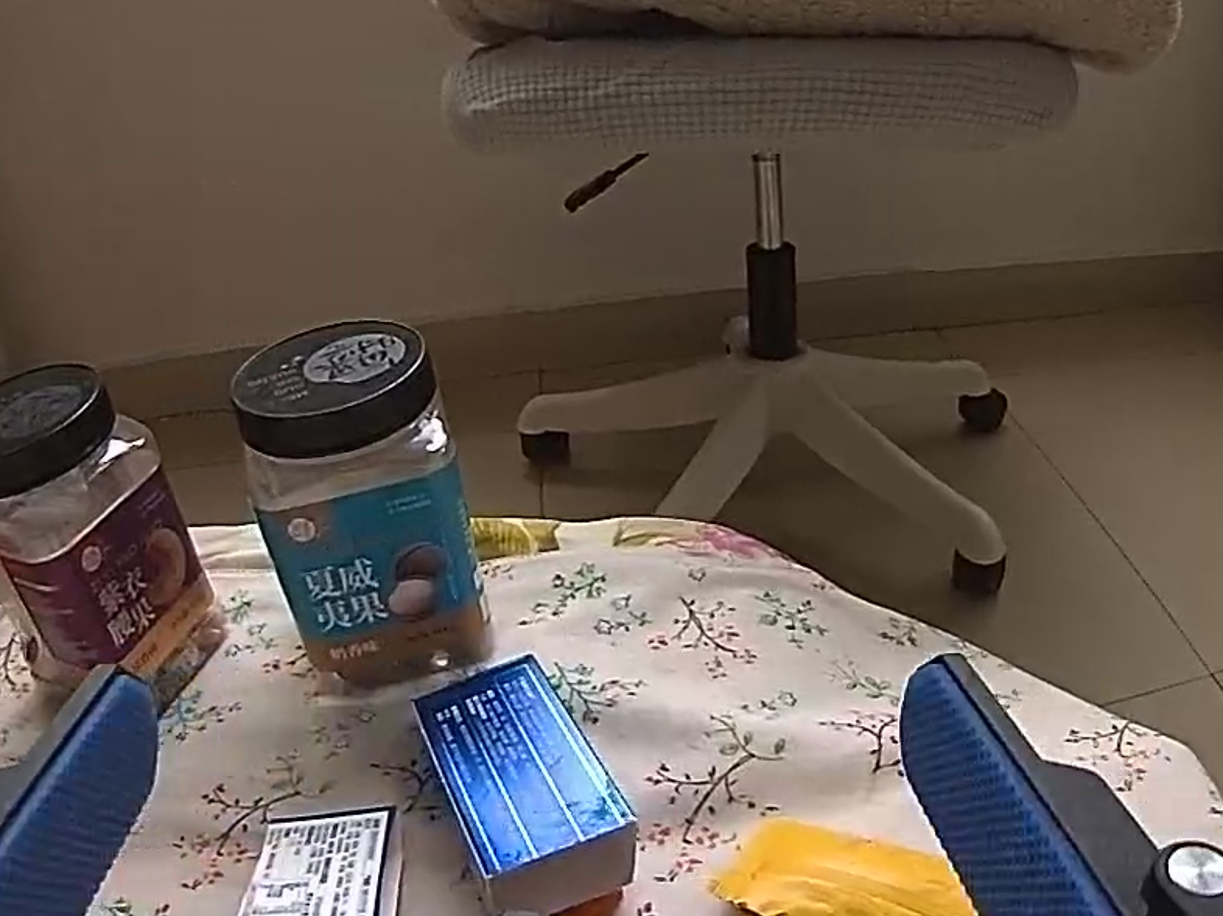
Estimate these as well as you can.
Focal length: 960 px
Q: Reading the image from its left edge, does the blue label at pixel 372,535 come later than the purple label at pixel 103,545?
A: yes
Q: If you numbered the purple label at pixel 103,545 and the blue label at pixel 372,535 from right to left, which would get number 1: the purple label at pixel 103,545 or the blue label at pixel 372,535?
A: the blue label
